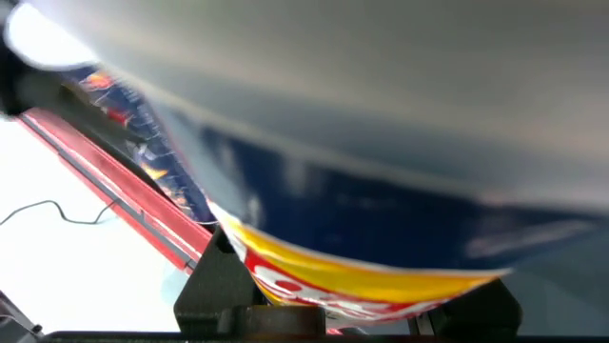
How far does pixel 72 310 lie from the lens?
3.765ft

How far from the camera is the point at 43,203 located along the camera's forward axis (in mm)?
1362

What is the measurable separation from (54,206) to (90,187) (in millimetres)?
165

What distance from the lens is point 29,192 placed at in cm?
139.1

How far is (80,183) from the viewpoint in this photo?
1393 millimetres

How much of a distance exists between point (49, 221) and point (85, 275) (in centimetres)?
32.4

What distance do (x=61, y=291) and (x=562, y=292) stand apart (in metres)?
1.502

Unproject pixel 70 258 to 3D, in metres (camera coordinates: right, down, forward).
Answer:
(-0.919, 0.344, 1.236)

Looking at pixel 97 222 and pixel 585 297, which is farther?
pixel 97 222

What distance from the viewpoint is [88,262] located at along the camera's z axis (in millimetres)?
1222

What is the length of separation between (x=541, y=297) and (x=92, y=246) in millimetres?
1452

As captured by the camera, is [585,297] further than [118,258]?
No

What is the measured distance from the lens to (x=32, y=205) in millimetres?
1361

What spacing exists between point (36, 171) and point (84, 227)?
16.92 inches

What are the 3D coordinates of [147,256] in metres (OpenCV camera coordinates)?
(-0.596, 0.327, 1.204)

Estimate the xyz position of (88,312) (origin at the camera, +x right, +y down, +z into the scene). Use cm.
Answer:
(-78.0, 51.2, 113.9)

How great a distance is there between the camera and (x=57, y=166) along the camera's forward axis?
57.00 inches

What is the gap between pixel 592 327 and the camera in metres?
0.238

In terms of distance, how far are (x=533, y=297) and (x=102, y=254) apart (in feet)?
4.598

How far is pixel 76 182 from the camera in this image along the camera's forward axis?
1.397m
